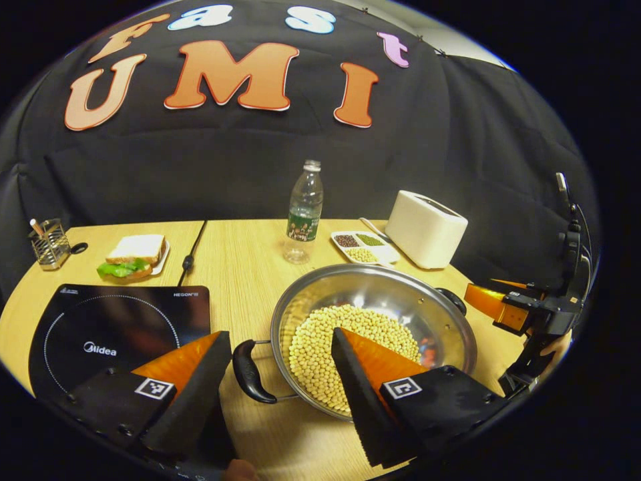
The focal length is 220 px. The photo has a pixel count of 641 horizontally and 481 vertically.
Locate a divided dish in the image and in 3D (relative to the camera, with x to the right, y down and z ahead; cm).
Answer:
[364, 246], at (11.7, 1.6, 55.8)

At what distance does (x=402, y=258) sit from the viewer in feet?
1.84

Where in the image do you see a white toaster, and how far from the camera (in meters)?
(426, 228), 0.494 meters

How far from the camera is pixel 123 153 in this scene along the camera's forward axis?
0.37 m

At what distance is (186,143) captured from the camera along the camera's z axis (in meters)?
0.45

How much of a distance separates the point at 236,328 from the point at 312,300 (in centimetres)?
11.9

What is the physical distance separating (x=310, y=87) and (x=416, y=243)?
0.60 meters

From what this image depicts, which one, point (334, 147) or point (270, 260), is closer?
point (270, 260)

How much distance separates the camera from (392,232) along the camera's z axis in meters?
0.64

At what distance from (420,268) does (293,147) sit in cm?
53.6

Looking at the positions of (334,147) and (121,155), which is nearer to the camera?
(121,155)

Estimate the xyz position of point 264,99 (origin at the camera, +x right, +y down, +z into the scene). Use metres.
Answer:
(-0.132, -0.462, 0.472)

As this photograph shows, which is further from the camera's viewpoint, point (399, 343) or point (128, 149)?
point (128, 149)

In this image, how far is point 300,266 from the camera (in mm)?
445

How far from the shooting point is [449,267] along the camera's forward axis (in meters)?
0.57

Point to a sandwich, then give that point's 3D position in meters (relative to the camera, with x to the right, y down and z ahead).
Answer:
(135, 256), at (-0.321, 0.031, 0.270)

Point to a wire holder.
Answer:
(49, 243)

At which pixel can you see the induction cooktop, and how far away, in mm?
(118, 327), 141 mm

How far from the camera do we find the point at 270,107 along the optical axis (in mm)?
494

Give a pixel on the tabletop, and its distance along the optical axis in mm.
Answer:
[245, 254], 442 mm

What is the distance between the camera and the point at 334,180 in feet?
2.36

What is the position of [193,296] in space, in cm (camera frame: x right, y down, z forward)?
(-16.2, 8.4, 23.4)

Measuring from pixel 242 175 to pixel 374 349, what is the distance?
61.1 centimetres
